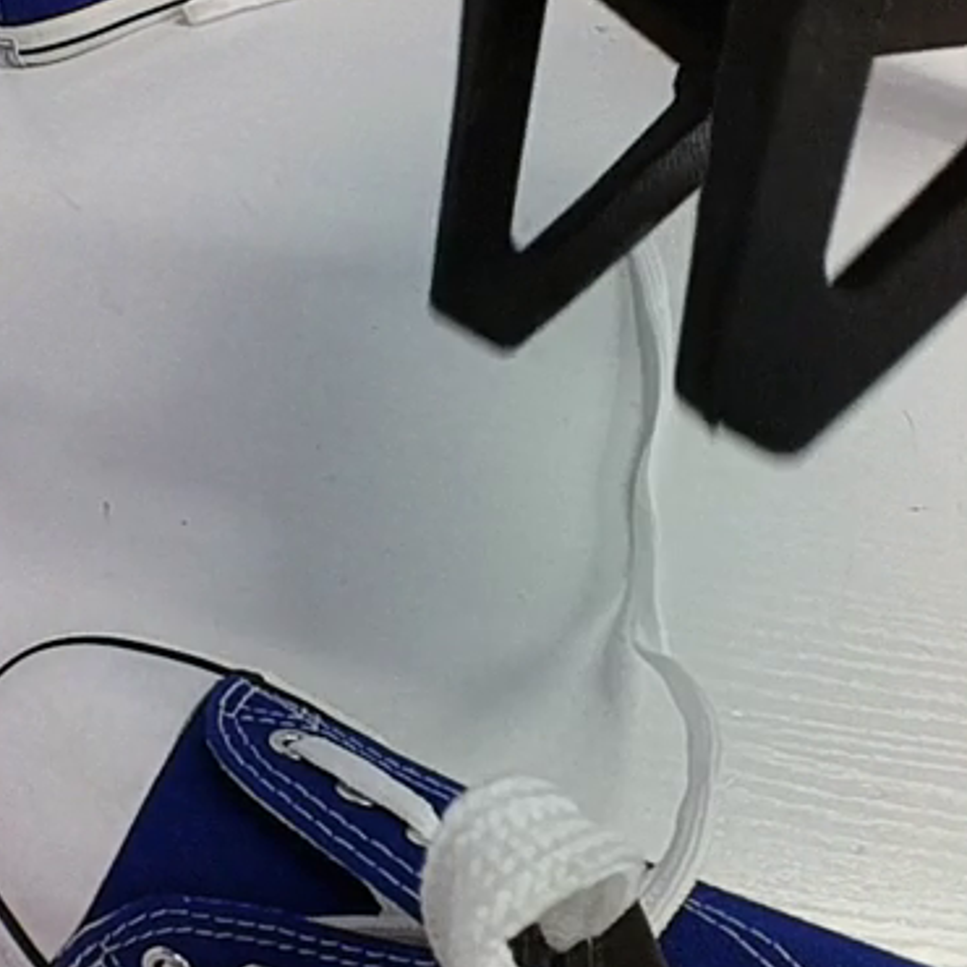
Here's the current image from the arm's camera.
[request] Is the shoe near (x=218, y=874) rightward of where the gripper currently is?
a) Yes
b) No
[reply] b
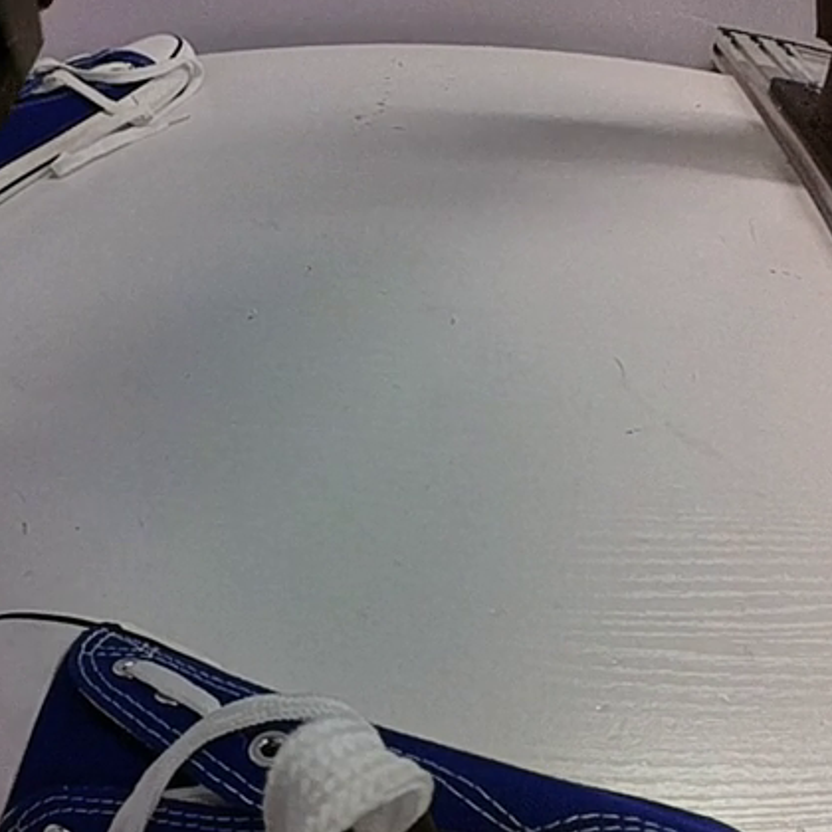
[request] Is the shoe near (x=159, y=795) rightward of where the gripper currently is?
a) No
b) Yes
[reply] a
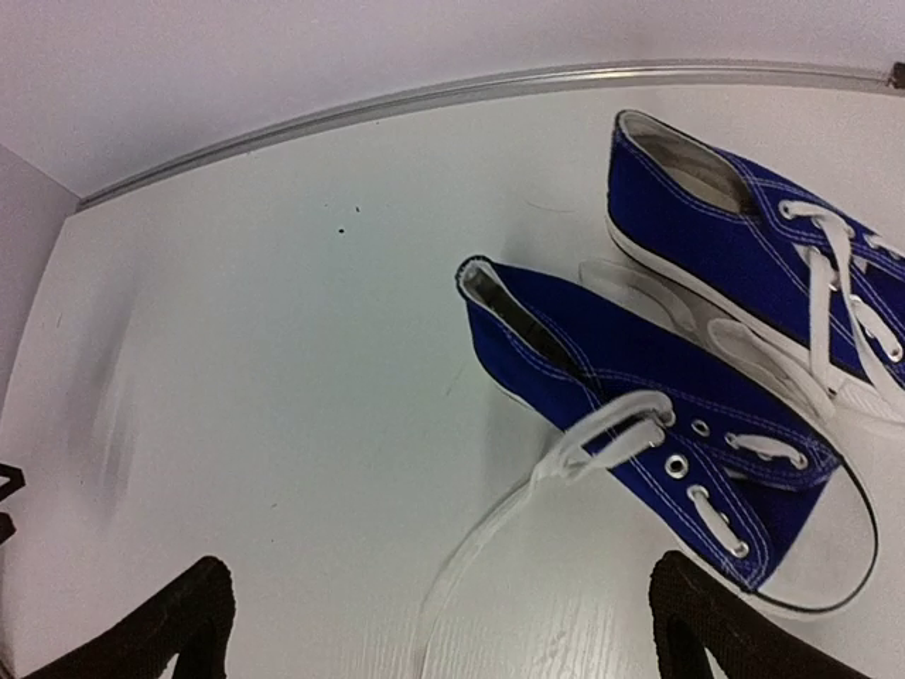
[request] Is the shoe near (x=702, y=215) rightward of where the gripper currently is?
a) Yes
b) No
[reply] a
